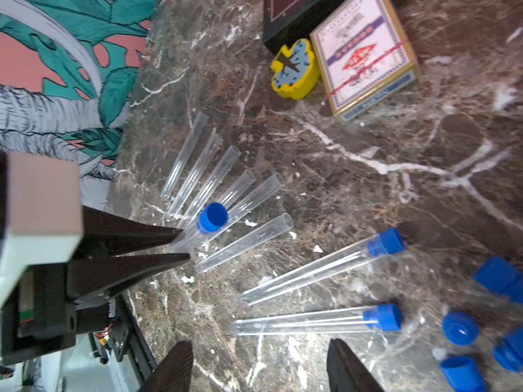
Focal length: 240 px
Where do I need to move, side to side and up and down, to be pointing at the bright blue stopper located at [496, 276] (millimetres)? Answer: Just 123 mm to the right and 9 mm up.
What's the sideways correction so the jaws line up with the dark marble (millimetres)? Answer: It comes to 129 mm to the right.
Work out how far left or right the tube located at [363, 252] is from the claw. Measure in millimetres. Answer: It's 79 mm to the right.
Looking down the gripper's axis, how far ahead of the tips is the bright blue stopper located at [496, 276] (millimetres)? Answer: Approx. 34 mm.
